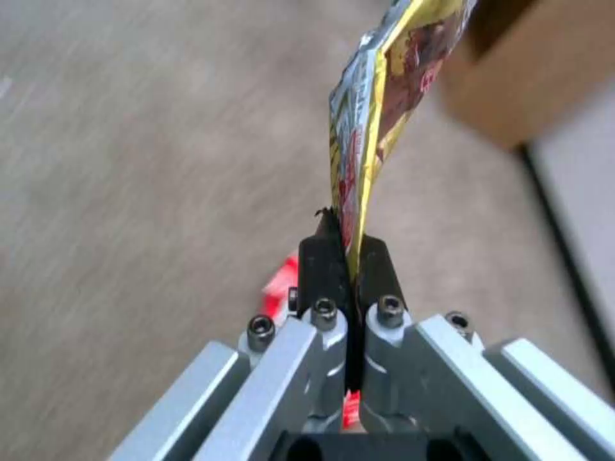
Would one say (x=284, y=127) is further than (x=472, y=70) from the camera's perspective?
No

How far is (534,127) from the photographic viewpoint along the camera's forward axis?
0.88m

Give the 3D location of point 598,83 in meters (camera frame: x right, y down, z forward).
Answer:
(0.736, -0.281, 0.792)

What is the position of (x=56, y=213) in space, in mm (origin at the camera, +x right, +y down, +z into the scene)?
(-220, -12, 272)

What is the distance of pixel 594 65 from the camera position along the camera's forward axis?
2.463ft

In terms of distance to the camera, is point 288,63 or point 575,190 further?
point 575,190

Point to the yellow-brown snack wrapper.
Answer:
(365, 129)

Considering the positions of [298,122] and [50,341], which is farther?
[298,122]

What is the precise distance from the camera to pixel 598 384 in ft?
2.24

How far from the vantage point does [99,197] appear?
0.29 m

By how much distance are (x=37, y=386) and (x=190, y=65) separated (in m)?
0.31

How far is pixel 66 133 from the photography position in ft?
0.98

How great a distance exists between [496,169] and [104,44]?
84.0 centimetres

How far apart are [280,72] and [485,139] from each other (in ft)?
2.01

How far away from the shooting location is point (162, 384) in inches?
10.60

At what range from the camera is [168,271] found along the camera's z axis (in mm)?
304

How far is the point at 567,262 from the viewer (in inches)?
32.39

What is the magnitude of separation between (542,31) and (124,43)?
80.8 centimetres
